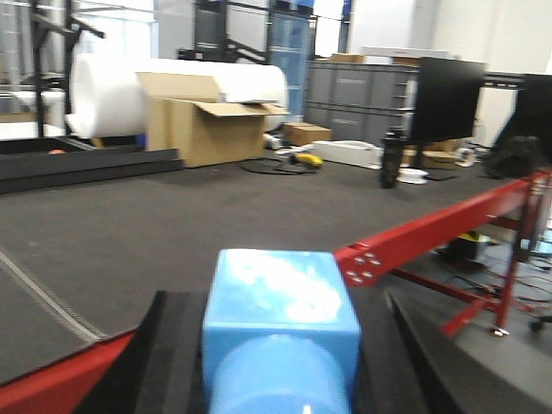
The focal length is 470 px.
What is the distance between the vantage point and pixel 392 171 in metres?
1.62

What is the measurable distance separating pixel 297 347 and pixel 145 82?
6.134 ft

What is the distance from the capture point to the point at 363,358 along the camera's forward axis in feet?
0.32

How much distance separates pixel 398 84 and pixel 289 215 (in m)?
1.29

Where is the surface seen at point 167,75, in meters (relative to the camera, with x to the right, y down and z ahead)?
(-0.446, -0.541, 1.916)

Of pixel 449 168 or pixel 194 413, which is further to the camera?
pixel 449 168

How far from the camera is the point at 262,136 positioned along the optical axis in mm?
2038

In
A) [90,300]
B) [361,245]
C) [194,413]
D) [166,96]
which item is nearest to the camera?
[194,413]

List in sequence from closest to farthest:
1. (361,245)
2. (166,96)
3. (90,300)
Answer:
(90,300) → (361,245) → (166,96)

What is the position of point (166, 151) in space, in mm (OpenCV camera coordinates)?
(-393, -201, 1676)

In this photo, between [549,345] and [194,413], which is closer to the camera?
[194,413]

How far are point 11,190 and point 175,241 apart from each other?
0.62 metres

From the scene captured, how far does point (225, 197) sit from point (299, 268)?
4.314ft

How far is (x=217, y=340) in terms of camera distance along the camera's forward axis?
0.09 meters

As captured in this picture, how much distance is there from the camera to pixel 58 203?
1284mm

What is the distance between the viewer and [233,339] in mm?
95

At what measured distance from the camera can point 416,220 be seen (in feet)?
4.31

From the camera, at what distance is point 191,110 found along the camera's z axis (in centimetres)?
168.1

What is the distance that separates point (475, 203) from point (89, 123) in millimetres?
1523

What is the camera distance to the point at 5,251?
96.4 cm

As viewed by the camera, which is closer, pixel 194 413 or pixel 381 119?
pixel 194 413

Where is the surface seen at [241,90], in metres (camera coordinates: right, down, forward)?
(-0.161, -0.553, 2.210)

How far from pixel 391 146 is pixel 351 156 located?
406 mm
